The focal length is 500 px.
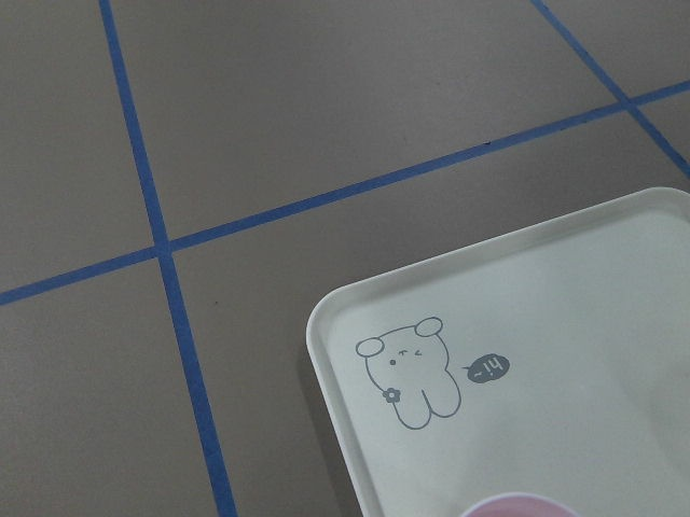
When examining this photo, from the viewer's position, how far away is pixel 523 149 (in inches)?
15.98

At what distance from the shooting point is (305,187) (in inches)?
15.27

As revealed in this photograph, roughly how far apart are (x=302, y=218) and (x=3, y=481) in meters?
0.246

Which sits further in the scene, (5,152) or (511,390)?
(5,152)

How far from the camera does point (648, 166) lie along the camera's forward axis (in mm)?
398

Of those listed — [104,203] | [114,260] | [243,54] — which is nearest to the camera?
[114,260]

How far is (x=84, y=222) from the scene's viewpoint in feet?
1.222

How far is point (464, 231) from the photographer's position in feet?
1.210

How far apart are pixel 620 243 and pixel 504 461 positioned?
0.182 m

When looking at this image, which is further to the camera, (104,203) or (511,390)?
(104,203)

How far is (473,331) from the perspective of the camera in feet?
1.082

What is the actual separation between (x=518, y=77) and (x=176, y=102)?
0.986ft

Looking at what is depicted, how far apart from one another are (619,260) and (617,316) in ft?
0.146

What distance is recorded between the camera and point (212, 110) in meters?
0.427

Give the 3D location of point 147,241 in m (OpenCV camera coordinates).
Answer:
(-0.144, -0.014, 0.364)

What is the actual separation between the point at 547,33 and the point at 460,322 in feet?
1.030

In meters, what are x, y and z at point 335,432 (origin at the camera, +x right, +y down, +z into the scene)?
(-0.006, 0.098, 0.288)

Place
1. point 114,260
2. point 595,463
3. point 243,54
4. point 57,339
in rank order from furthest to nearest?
point 243,54, point 114,260, point 57,339, point 595,463

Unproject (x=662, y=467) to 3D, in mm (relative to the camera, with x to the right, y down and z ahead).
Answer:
(184, 120, 289)

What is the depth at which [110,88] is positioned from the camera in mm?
439

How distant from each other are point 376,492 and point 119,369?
0.580ft

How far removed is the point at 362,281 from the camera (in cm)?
33.5
